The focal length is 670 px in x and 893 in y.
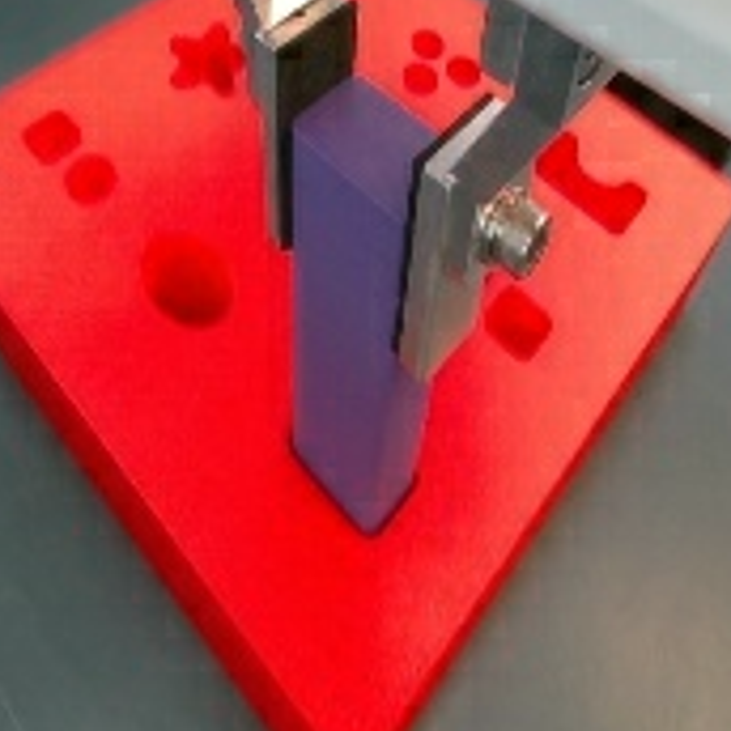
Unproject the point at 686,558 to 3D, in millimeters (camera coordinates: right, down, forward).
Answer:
(116, 53, 246)

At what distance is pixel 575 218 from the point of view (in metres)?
0.252

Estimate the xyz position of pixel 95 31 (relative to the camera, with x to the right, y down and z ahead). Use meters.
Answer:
(-0.148, -0.137, 0.361)

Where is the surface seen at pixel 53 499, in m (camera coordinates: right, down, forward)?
(-0.112, 0.036, 0.230)

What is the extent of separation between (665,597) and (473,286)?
15.5 centimetres

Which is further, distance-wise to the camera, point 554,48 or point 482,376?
point 482,376

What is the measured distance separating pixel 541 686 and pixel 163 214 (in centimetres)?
17.6

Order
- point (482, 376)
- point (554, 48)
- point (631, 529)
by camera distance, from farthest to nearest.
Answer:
point (631, 529) → point (482, 376) → point (554, 48)

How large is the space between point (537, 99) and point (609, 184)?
0.168m

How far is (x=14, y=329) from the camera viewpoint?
0.676 ft

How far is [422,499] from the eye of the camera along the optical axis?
19.0 cm

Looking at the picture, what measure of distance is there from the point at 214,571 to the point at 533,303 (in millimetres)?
125

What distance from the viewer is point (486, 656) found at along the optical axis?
0.725 feet

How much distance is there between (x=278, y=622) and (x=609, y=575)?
130mm

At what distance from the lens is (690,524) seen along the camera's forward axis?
253mm

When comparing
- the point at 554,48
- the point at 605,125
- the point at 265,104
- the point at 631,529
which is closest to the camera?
the point at 554,48

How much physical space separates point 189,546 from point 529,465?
0.100 meters

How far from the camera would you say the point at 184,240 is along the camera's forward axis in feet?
0.756

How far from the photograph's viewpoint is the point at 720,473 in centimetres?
26.6

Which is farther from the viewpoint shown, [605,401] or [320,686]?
[605,401]

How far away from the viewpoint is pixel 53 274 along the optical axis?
0.214 metres

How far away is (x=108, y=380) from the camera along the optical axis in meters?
0.197

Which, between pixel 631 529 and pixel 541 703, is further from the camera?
pixel 631 529
